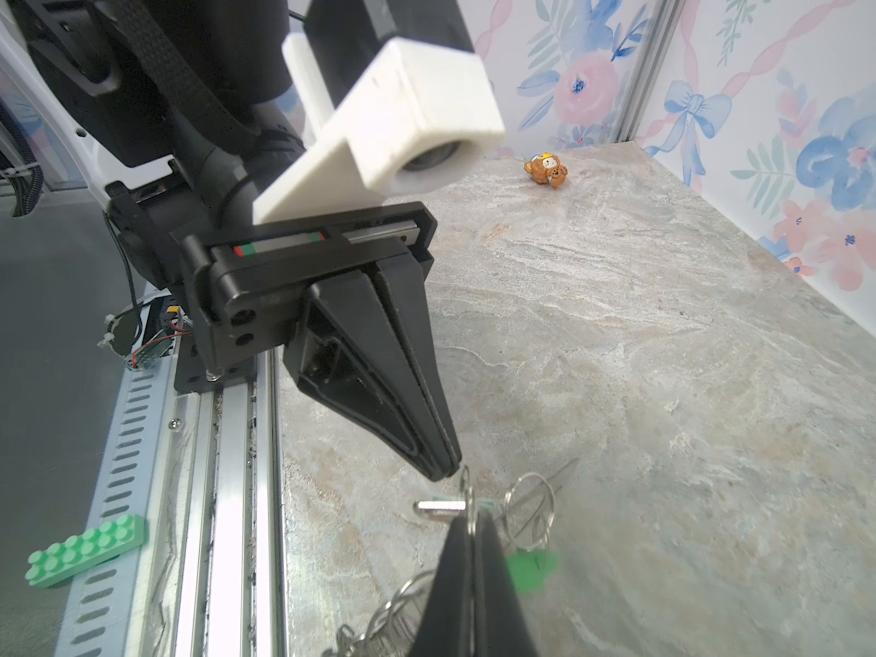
Getting the fingertips onto the green toy brick requires moving 0.275m to the left, 0.158m down and 0.103m forward.
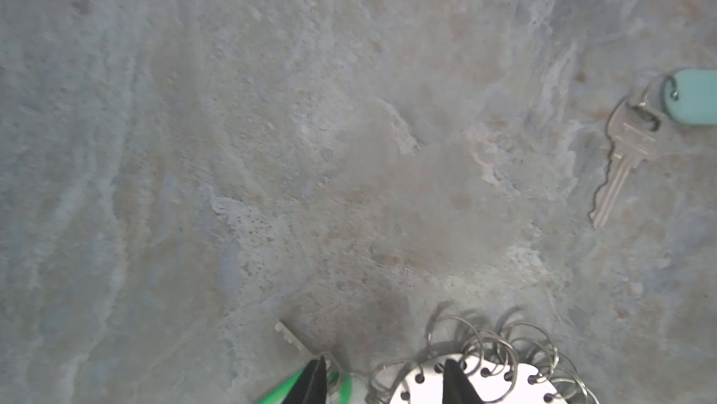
Getting the fingertips onto the silver key located at [635, 133] requires moving 0.107m to the right, 0.059m up and 0.060m forward.
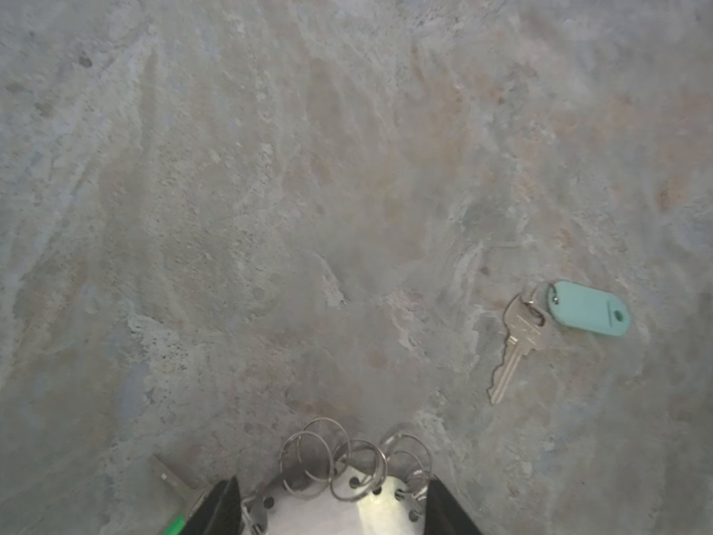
Getting the fingertips onto the bright green key tag requires moving 0.129m to the right, 0.001m up and 0.096m forward.
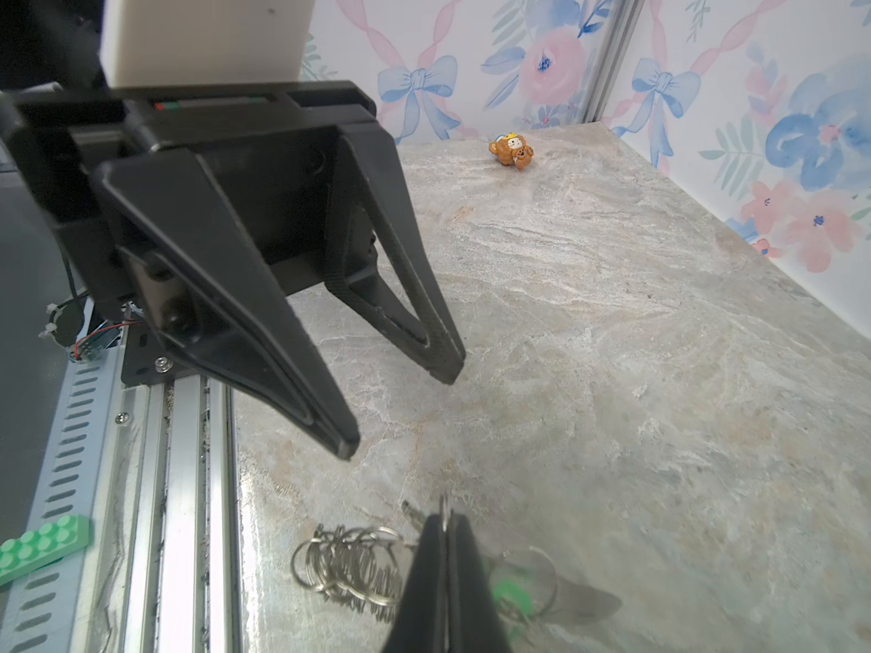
Getting the fingertips onto the green toy brick requires moving 0.277m to the left, 0.146m down and 0.093m forward.
